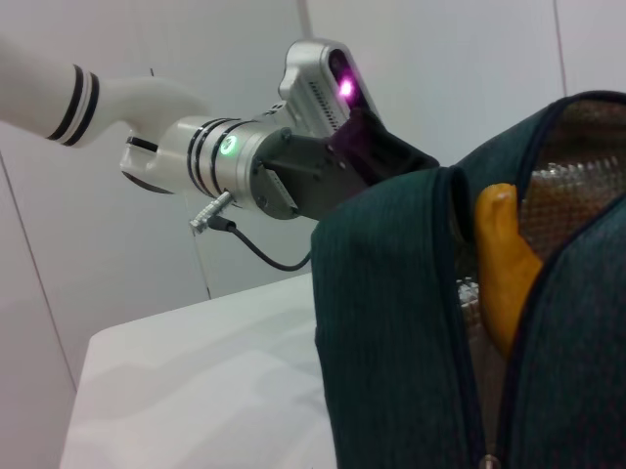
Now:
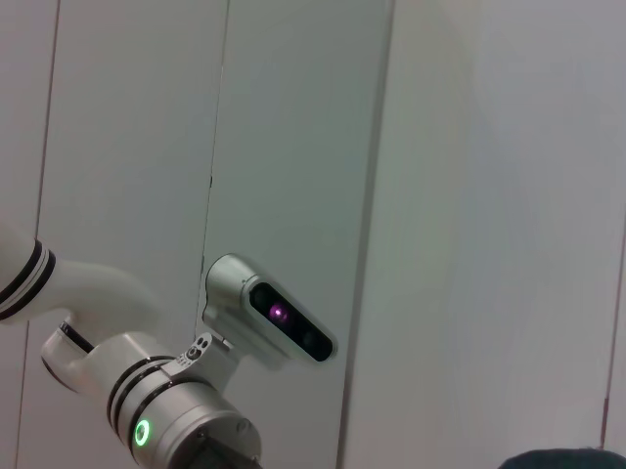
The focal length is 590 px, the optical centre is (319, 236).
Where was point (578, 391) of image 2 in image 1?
[537, 108]
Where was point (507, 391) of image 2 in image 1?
[479, 140]
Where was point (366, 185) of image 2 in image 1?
[300, 17]
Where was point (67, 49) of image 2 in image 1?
out of view
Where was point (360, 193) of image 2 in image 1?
[297, 28]
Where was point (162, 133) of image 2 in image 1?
[85, 25]
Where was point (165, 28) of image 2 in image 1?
out of view
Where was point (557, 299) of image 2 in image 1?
[502, 37]
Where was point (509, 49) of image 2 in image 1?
out of view
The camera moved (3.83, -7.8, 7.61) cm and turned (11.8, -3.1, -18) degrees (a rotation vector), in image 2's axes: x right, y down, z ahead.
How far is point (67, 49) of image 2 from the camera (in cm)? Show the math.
Match in image 1: out of view, so can't triangulate
Depth by eye ~ 134.3 cm
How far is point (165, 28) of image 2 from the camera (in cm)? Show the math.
Match in image 1: out of view, so can't triangulate
Depth by eye ~ 136.6 cm
